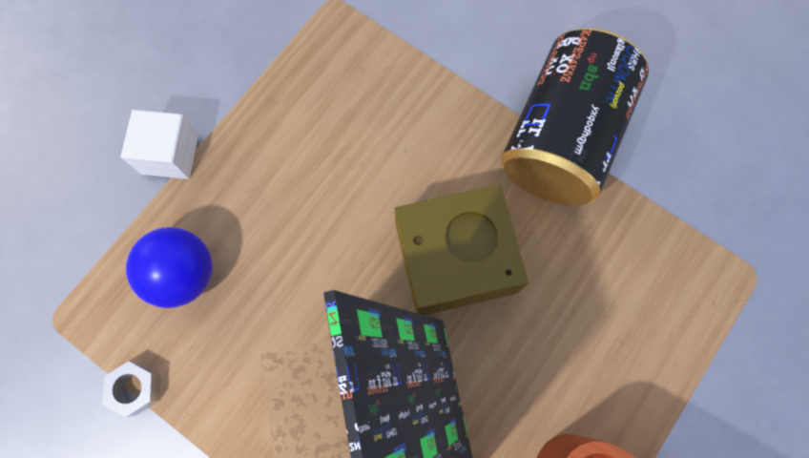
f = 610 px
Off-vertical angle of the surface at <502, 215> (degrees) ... 90 degrees
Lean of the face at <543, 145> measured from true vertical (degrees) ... 67 degrees
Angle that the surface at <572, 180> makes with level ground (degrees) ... 90 degrees
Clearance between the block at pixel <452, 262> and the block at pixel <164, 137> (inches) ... 6 inches
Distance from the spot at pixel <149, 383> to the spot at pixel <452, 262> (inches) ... 9 inches
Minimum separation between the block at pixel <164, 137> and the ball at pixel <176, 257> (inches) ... 2 inches
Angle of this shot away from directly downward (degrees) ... 15 degrees
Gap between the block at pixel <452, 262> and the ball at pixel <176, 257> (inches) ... 5 inches
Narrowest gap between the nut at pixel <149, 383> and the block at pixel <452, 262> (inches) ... 7 inches
